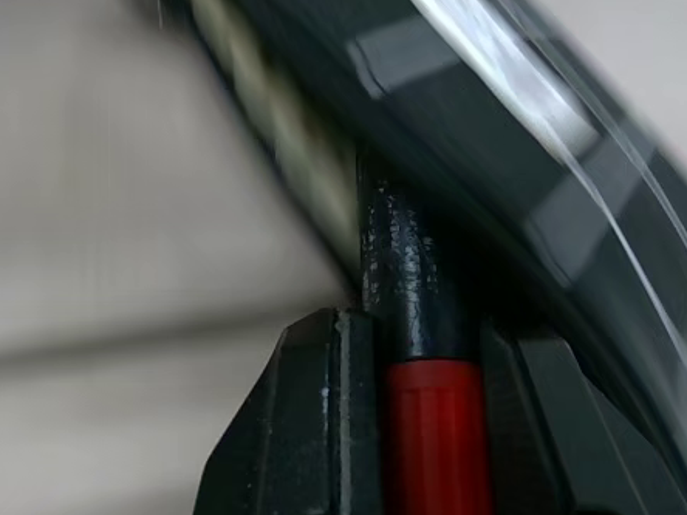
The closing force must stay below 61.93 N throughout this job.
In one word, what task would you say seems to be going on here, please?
Grasping

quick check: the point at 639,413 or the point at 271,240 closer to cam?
the point at 639,413

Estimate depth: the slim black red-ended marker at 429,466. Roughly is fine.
7 centimetres

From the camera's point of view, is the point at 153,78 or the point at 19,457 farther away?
the point at 153,78

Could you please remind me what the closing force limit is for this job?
61.93 N

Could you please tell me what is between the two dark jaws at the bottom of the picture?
a red and black marker-like object

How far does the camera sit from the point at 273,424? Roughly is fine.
6 centimetres

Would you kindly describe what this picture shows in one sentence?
A close-up view shows dark gripper jaws around a black cylindrical object with a red end, beside a glossy dark curved object, against a blurry pale grey background.

